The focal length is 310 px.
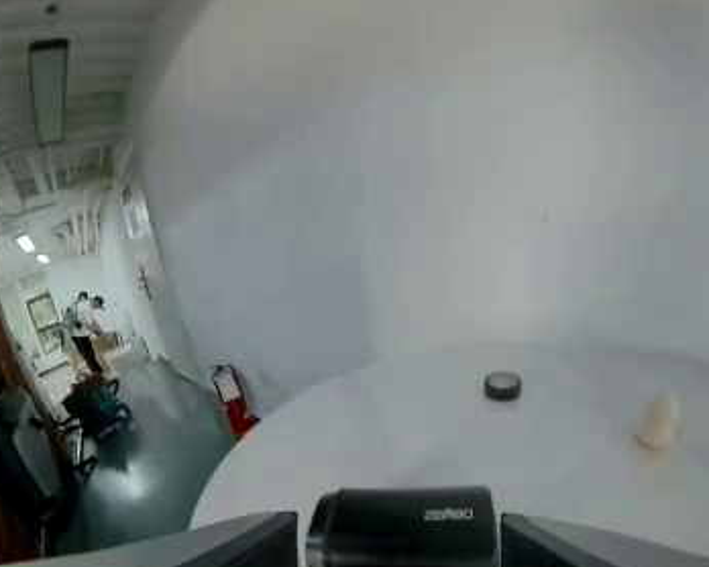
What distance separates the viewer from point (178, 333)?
2.281m

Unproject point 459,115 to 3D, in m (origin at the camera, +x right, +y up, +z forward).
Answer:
(0.183, 0.320, 0.545)

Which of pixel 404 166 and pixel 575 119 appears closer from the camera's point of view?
pixel 575 119

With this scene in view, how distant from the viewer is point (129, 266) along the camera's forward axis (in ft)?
9.874

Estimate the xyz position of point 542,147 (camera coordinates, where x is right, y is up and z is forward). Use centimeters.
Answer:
(29.9, 24.0, 45.6)

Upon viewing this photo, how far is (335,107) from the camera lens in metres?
0.747

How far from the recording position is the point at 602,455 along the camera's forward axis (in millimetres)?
233

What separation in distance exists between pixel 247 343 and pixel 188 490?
37.91 inches

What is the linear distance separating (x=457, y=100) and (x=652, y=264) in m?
0.438

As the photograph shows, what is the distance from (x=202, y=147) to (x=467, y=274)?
125.1cm

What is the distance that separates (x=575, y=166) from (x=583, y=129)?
6.0cm

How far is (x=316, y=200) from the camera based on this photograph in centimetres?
86.9

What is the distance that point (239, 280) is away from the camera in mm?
1315

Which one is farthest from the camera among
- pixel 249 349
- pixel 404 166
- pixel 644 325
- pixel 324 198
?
pixel 249 349

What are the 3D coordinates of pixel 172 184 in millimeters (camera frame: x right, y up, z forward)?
(-1002, 580, 1645)

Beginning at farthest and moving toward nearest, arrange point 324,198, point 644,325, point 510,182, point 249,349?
point 249,349 → point 324,198 → point 510,182 → point 644,325

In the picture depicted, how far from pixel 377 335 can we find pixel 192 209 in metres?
1.216

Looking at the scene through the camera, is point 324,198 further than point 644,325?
Yes

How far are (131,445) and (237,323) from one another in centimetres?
160.9

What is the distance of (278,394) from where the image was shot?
1.355 metres

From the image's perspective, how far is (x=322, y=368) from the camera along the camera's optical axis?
1.047 metres

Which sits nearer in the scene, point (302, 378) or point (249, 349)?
point (302, 378)

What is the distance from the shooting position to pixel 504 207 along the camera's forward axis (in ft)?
1.727
